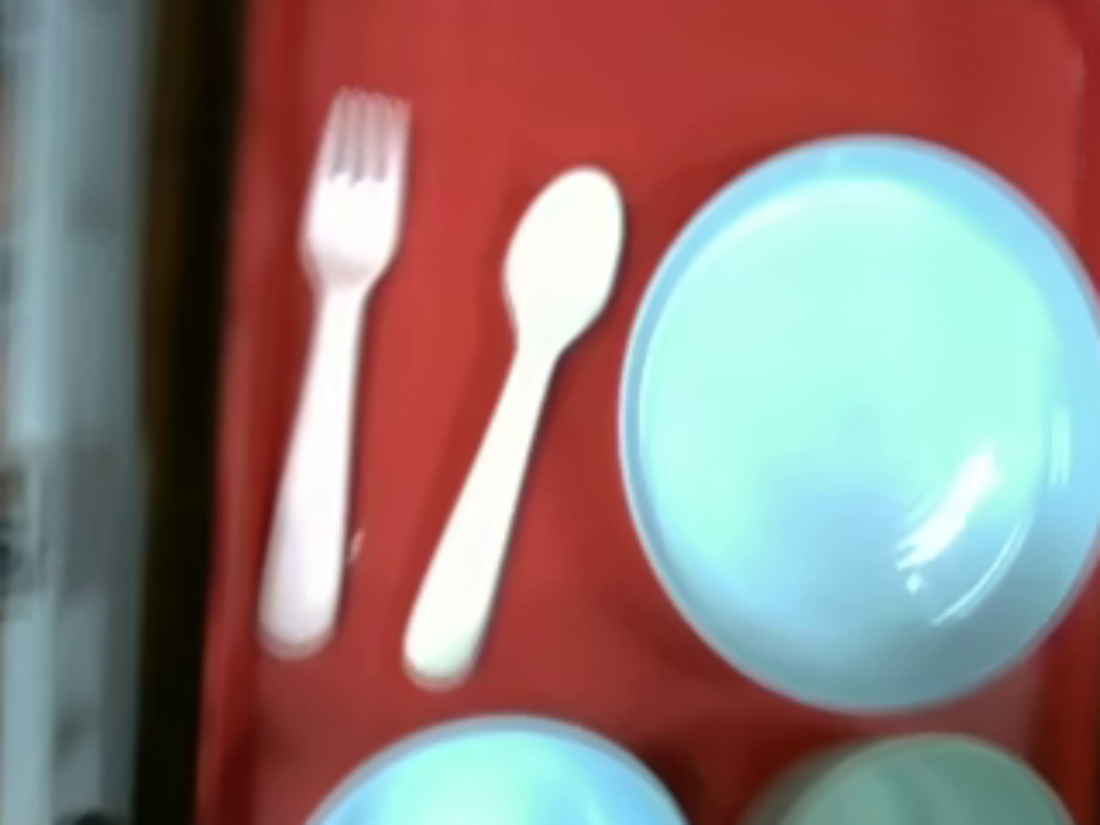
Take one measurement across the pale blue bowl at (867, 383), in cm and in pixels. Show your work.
True size ~ 18.6 cm
Edges: (871, 139), (871, 709)
Size in pixels = 709 - 139 = 570 px
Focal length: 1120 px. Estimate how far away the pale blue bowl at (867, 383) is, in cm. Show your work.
Depth = focal length * true size / size in pixels = 1120 * 18.6 / 570 = 36.5 cm
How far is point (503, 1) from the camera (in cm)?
34.0
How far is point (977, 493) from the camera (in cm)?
39.2
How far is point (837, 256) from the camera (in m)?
0.373
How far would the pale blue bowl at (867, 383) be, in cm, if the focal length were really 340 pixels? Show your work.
Depth = focal length * true size / size in pixels = 340 * 18.6 / 570 = 11.1 cm
